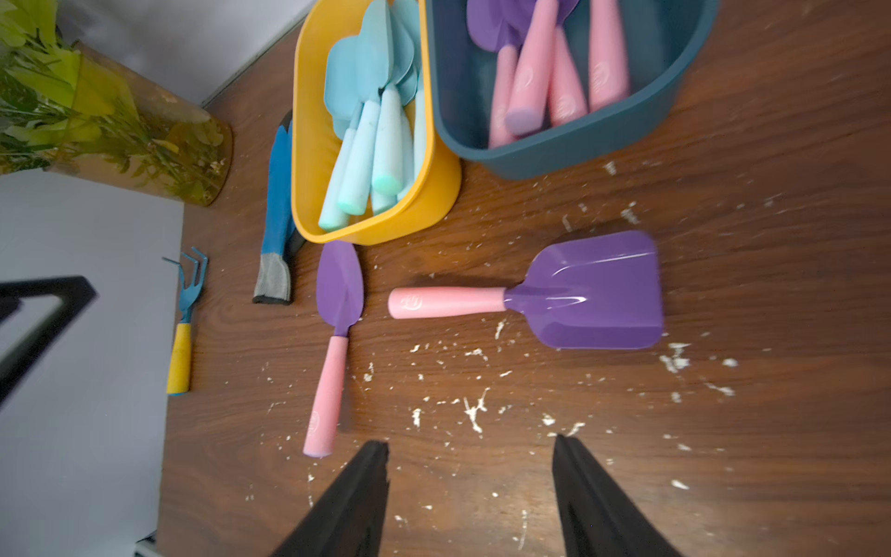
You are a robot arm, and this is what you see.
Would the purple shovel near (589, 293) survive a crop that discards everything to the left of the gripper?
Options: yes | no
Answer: yes
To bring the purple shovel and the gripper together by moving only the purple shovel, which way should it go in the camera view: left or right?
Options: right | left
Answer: left
